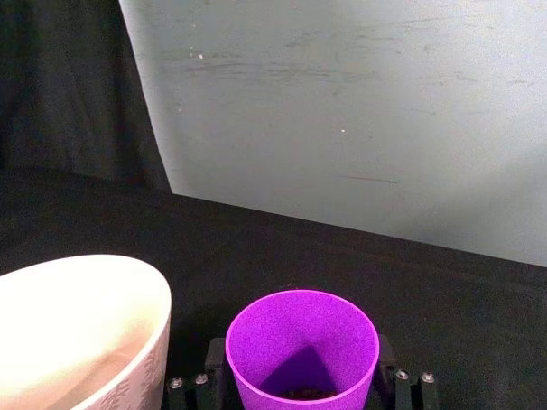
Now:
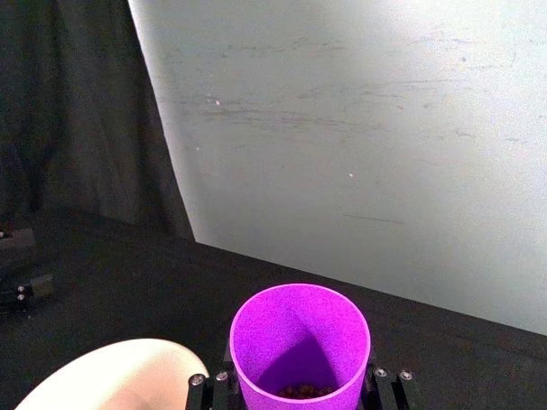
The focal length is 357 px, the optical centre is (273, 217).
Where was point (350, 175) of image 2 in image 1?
[342, 131]
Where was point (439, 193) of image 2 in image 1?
[436, 147]
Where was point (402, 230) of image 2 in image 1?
[396, 190]
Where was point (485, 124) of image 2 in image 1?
[488, 65]
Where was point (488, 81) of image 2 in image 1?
[494, 16]
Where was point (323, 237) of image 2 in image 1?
[313, 202]
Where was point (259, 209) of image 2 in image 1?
[245, 173]
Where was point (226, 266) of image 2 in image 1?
[205, 214]
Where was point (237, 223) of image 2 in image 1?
[222, 190]
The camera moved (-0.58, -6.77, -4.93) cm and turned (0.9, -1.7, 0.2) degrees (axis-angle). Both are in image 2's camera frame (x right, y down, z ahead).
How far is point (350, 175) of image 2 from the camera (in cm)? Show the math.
In image 1: (342, 131)
Lens distortion: small
With the camera's turn undone = (342, 131) rotated by (-0.9, 1.7, -0.2) degrees = (352, 136)
Shift in y = 136 - 175 = -39 px
Pixels from centre = 136 - 217 = -81 px
Depth = (focal length × move down - pixels from centre × move ahead) / shift = (357 × (-6.77) - (-81) × (-4.93)) / (-39) = (-2416.89 - 399.33) / (-39) = -2816.22 / (-39) = 72.2 cm
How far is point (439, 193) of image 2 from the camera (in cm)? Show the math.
In image 1: (436, 147)
Lens distortion: small
With the camera's turn undone = (436, 147) rotated by (-0.9, 1.7, -0.2) degrees = (448, 151)
Shift in y = 151 - 193 = -42 px
Pixels from centre = 151 - 217 = -66 px
Depth = (focal length × move down - pixels from centre × move ahead) / shift = (357 × (-6.77) - (-66) × (-4.93)) / (-42) = (-2416.89 - 325.38) / (-42) = -2742.27 / (-42) = 65.3 cm
